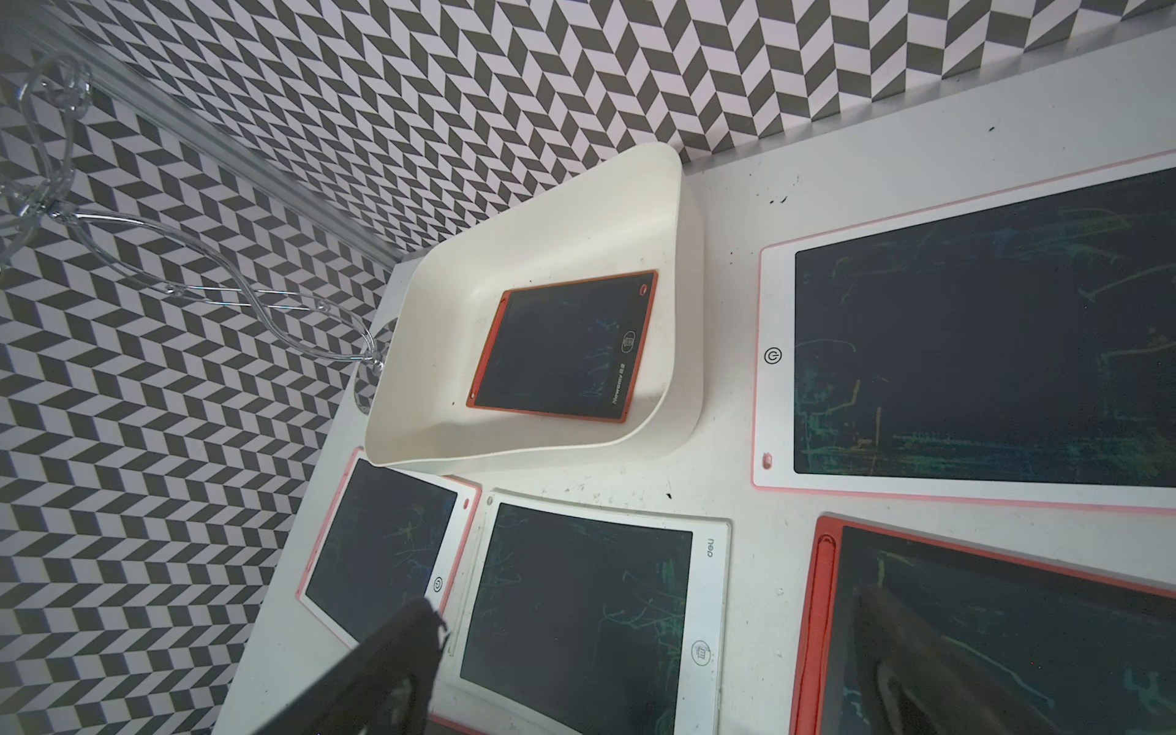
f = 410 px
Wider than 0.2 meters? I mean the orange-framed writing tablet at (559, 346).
No.
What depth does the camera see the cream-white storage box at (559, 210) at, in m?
About 0.432 meters.
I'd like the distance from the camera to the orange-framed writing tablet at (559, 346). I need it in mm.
About 434 millimeters.
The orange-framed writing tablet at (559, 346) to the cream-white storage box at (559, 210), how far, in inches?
About 5.3 inches.
